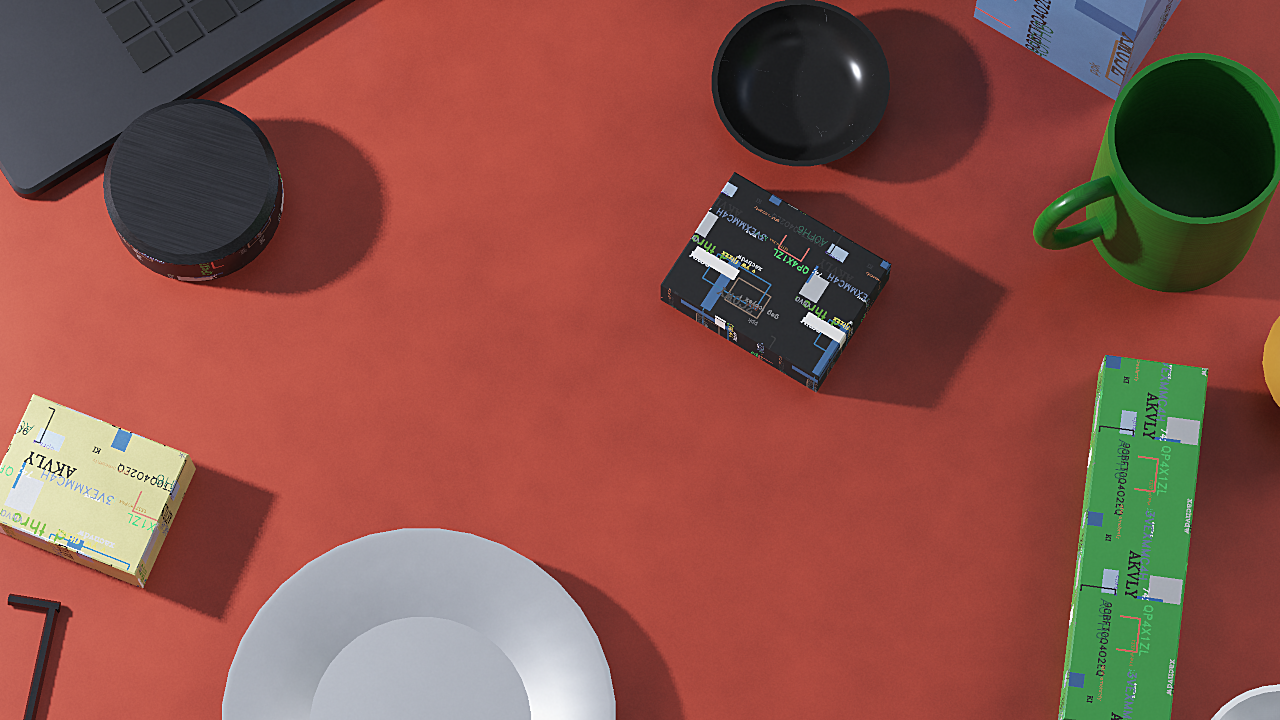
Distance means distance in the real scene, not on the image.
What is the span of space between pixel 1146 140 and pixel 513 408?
0.338 m

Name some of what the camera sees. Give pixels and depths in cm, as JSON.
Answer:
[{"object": "mug", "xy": [1183, 165], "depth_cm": 192.8}]

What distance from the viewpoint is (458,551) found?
1866 mm

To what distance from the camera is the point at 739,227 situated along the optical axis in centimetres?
189.8

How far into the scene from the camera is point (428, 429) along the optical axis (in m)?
1.899

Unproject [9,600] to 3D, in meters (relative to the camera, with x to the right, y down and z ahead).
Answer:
(-0.300, 0.115, 1.873)

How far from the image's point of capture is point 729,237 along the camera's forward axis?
6.223ft

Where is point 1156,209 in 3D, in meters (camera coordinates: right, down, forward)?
(0.238, -0.069, 1.813)

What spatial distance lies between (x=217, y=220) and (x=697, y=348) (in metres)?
0.240

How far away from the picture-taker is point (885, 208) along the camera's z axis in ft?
6.324

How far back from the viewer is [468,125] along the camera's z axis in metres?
1.942

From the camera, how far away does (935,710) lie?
73.13 inches

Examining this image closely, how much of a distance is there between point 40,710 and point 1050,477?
0.494 meters

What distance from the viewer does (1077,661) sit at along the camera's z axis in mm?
1830

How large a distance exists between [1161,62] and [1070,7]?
61 millimetres
